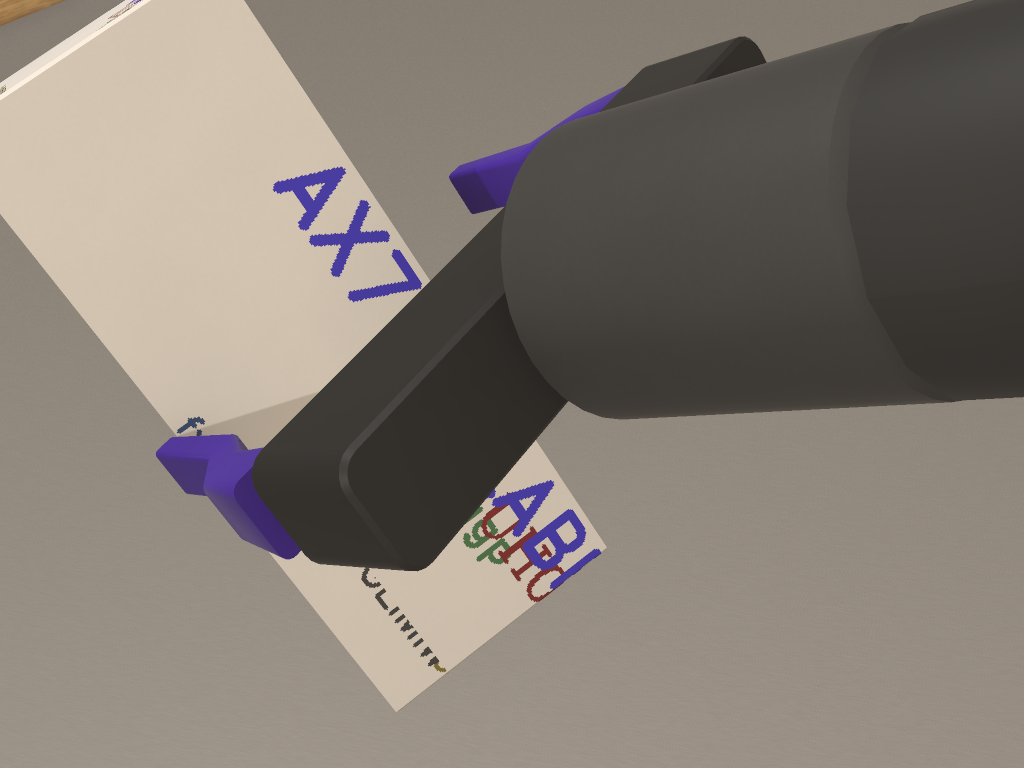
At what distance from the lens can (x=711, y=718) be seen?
1.408 m

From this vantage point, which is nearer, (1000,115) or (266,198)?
(1000,115)

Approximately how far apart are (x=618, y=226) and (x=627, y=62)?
253.8cm

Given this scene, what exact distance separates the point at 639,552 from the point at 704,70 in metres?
1.346

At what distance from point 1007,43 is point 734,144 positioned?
0.140 ft

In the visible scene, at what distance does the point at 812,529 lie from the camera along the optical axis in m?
1.626

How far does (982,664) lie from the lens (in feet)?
4.784

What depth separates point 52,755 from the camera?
1385 mm

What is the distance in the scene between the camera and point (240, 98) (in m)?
0.288

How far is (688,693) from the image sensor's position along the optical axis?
1.434 m

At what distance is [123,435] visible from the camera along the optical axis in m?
1.788

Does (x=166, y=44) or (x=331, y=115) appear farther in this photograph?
(x=331, y=115)

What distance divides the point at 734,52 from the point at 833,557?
1.367m

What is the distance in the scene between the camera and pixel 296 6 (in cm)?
292.6

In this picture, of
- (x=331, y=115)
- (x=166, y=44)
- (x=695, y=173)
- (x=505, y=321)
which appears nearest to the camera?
(x=695, y=173)

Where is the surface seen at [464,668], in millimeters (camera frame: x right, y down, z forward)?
(-51, 306, 1466)

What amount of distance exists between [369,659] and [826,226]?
183 millimetres

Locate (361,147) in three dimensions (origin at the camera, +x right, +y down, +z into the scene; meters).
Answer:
(-0.266, -0.418, 2.412)

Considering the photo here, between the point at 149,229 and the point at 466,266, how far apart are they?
0.072 metres

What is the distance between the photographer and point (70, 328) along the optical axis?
198.5 cm

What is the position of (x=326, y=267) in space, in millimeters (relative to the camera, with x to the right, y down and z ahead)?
(-41, -26, 303)

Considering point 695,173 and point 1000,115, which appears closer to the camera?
point 1000,115

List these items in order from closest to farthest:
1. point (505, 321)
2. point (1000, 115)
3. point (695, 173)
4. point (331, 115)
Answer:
point (1000, 115) → point (695, 173) → point (505, 321) → point (331, 115)
